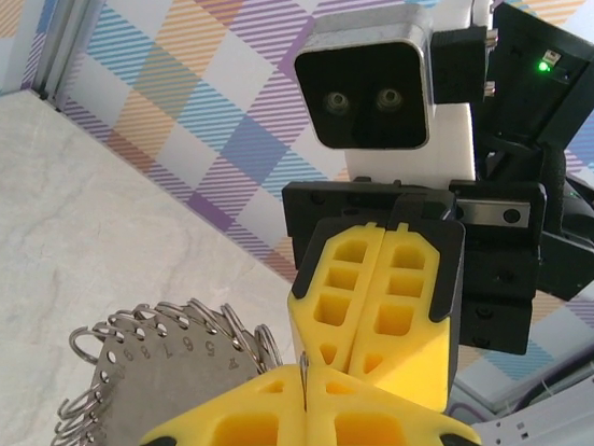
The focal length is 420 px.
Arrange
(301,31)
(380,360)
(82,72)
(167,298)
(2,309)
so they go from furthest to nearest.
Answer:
(82,72) > (301,31) > (167,298) > (2,309) > (380,360)

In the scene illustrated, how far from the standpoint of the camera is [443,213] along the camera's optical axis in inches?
5.71

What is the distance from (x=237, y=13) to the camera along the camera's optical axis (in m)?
0.610

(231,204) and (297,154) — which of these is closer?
(297,154)

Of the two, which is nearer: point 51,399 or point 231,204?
point 51,399

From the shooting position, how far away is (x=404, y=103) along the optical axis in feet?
0.462

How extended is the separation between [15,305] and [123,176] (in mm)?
275

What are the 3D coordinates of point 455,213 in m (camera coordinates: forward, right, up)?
(0.160, 0.061, 0.003)

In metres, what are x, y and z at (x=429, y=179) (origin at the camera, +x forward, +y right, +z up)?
(0.175, 0.055, 0.018)

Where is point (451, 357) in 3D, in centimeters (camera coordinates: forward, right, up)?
(12.1, 4.5, -3.9)

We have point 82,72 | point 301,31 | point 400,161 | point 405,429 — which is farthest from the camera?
point 82,72

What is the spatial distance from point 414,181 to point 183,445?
0.467 ft

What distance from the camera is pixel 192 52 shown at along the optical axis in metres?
0.649

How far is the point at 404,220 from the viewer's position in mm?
147

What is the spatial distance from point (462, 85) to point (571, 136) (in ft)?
0.388

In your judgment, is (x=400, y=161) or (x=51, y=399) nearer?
(x=400, y=161)

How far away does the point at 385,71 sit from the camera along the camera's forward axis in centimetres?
13.4

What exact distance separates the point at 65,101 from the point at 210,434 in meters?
0.808

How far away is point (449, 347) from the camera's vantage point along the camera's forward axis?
11.6 centimetres

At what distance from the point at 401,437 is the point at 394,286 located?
0.223 feet

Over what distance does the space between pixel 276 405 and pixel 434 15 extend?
0.400 feet

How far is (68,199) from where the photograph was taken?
1.832 feet

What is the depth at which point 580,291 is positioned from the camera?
0.760 ft
